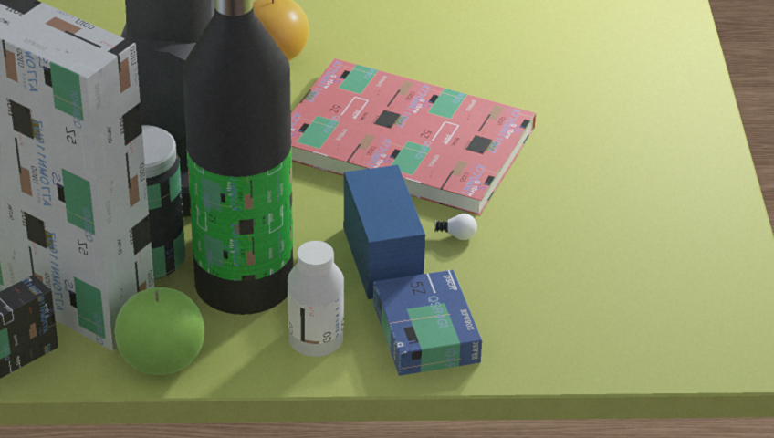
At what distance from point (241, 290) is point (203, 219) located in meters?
0.077

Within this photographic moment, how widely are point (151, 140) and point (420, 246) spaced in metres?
0.250

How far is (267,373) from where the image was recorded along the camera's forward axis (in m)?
1.679

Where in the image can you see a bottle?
(239, 161)

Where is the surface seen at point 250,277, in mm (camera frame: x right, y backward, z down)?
(-117, -1707, 51)

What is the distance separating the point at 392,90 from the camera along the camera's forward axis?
77.04 inches

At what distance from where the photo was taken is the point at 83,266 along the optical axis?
1.651m

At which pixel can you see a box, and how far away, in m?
[426, 322], 1.691 m

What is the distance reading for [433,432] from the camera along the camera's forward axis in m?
2.766

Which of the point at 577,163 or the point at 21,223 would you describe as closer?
the point at 21,223

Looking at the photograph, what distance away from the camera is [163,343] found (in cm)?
163.1

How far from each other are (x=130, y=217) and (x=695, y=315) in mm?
503

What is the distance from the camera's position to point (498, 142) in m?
1.896

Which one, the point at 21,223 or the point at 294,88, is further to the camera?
the point at 294,88

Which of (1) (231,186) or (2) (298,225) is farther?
(2) (298,225)

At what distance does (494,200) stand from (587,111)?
17.1cm

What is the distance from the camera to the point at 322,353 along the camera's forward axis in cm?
169.5

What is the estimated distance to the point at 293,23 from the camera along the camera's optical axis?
1.981 metres

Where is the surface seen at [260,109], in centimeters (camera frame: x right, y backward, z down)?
(-10.2, -159.6, -8.8)
